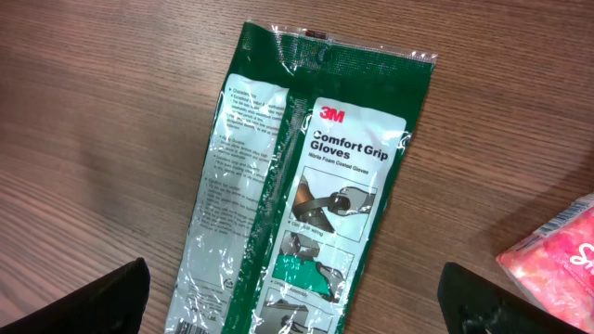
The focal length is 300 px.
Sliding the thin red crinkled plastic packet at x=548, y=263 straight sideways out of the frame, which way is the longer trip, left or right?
left
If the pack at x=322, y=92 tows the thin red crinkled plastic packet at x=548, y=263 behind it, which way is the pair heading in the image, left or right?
left
